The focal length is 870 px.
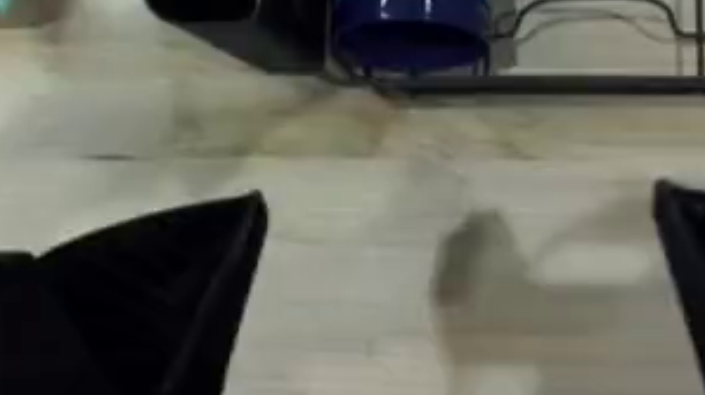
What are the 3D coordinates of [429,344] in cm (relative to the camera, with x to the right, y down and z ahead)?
(4.0, 7.5, 44.7)

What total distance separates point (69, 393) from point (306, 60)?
303 millimetres

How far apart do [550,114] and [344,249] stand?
0.13m

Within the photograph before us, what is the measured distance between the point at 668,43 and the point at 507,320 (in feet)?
0.55

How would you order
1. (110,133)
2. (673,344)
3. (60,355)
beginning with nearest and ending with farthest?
1. (60,355)
2. (673,344)
3. (110,133)

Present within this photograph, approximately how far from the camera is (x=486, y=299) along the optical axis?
0.44 meters

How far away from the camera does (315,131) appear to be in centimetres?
47.3

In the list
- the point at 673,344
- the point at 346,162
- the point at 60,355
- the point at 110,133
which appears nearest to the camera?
the point at 60,355

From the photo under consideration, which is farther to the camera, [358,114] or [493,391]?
[358,114]

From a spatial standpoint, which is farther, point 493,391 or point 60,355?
point 493,391

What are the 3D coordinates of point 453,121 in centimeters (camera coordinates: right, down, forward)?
(5.4, -4.0, 45.7)

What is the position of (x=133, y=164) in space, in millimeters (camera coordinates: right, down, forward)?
(-119, -19, 493)

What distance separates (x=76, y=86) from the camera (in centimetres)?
50.6

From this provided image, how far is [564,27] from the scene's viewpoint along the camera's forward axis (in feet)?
1.48

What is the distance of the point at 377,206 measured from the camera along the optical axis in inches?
18.15

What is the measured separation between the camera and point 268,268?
46.8 cm

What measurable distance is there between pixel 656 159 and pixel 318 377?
20.7 centimetres

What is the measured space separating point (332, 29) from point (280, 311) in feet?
0.49

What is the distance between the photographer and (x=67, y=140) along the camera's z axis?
19.79 inches

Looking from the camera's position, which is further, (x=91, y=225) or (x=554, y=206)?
(x=91, y=225)

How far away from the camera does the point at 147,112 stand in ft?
1.62

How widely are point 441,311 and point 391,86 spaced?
11.8cm

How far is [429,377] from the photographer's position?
446mm
